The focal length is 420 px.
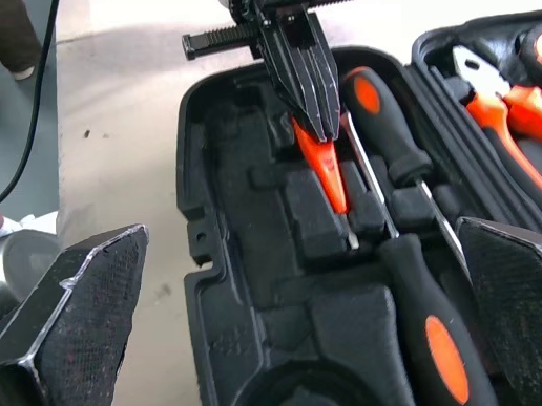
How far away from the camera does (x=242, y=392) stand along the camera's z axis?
6.13 inches

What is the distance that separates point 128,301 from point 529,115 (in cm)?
21.9

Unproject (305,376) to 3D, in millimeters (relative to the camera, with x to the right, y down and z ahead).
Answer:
(13, 66, 161)

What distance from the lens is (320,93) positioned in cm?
21.6

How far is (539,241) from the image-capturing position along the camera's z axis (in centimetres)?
7.4

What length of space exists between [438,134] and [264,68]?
4.33 inches

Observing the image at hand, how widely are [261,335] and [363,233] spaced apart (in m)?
0.066

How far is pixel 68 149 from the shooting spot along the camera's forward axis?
0.896 ft

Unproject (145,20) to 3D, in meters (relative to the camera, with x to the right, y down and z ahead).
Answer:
(-0.110, -0.160, 0.354)

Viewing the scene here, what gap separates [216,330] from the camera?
0.549ft

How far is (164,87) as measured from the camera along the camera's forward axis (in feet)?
0.974

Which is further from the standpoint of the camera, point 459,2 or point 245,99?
point 459,2

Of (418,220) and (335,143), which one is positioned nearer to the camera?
(418,220)

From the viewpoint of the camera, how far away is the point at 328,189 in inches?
8.14

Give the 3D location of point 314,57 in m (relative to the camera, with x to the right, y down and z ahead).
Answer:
(0.023, -0.077, 0.215)

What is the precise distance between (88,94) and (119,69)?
1.27 inches

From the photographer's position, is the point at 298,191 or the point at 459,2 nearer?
the point at 298,191

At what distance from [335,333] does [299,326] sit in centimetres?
1.5

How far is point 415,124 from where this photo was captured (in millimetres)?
224

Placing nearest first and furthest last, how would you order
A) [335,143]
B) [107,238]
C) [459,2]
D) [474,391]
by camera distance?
[107,238] < [474,391] < [335,143] < [459,2]

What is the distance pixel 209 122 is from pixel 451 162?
137 millimetres

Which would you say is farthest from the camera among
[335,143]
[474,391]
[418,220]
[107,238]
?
[335,143]

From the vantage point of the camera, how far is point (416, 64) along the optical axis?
0.242 meters
